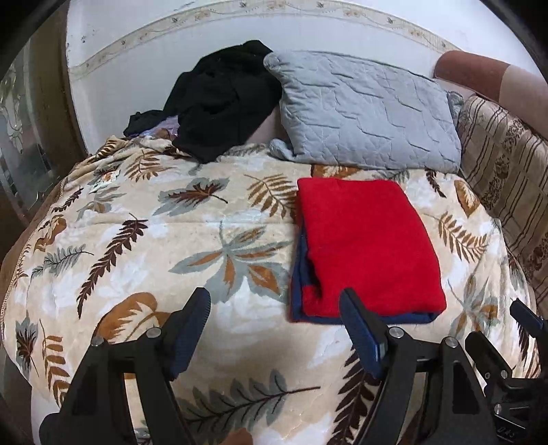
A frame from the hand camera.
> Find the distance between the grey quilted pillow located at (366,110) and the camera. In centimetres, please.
40.5 cm
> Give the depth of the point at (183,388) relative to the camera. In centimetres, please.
15.5 cm
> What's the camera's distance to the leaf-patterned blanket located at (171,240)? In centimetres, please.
29.9 cm
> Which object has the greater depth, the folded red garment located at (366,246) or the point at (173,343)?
the folded red garment located at (366,246)
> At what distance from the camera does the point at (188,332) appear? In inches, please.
3.1 in
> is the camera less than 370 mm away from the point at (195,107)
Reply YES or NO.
NO
